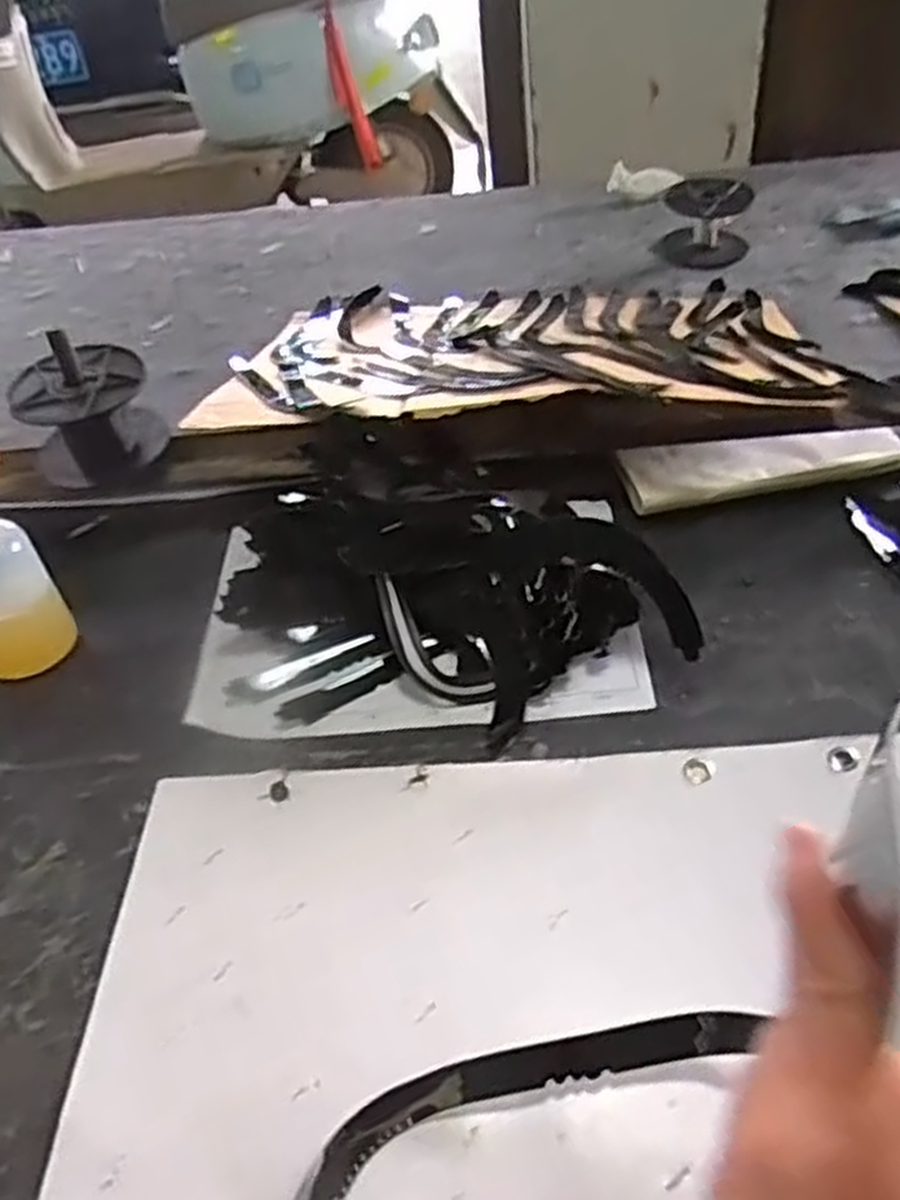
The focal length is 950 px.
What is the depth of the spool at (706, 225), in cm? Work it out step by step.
Endpoints: (654, 246), (749, 246)
Real size ≈ 10.3 cm
Apparent size = 749 - 654 = 95 px
Depth = focal length * real size / apparent size = 950 * 10.3 / 95 = 103.0 cm
